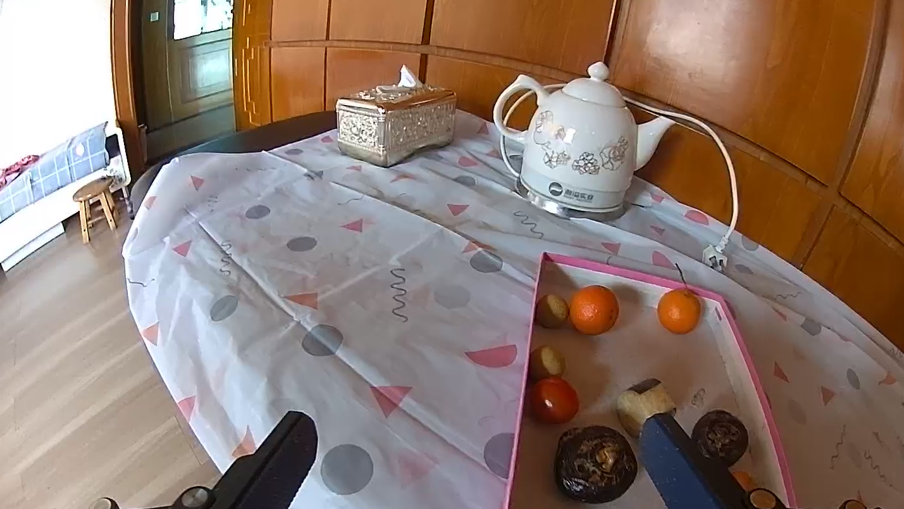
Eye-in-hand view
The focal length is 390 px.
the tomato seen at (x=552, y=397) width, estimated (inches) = 1.2
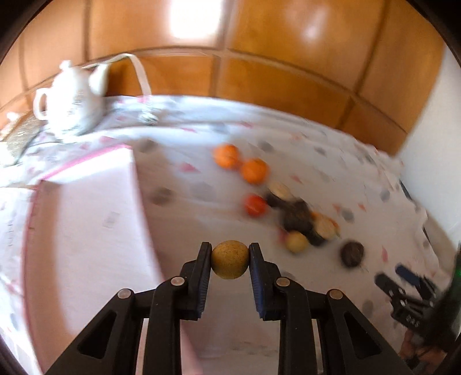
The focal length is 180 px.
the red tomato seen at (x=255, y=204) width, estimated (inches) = 1.1
